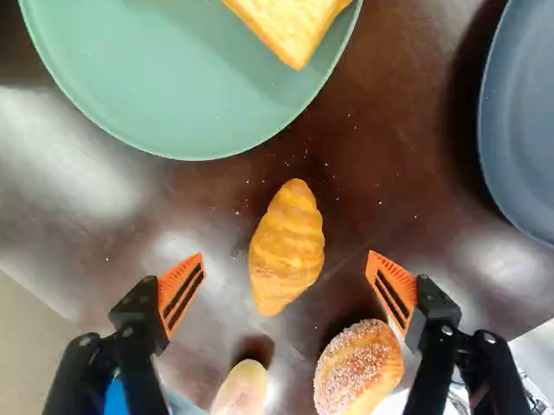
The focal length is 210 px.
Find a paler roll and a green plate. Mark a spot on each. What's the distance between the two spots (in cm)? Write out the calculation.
Paler roll: at (241, 390), depth ≈ 24.2 cm
Green plate: at (174, 104), depth ≈ 16.7 cm
Difference in the image plane ≈ 30.1 cm
Depth difference = 24.2 - 16.7 = 7.5 cm
Straight-line distance = √(difference in the image plane² + depth difference²) = √(30.1² + 7.5²) = 31.0 cm
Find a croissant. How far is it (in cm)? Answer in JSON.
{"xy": [287, 247], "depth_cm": 16.8}
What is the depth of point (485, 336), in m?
0.10
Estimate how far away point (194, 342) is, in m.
0.28
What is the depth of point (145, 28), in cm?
15.1
